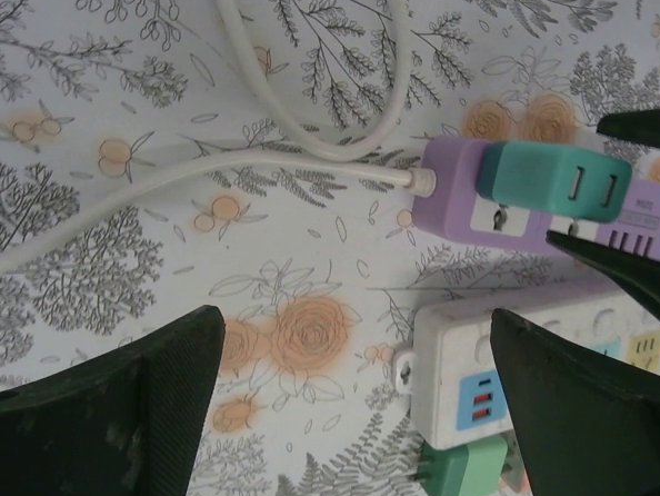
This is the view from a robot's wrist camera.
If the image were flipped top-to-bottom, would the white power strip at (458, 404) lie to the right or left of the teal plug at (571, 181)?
left
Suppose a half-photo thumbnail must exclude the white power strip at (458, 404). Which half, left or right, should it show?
left
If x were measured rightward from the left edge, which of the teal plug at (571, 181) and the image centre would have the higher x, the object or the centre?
the object
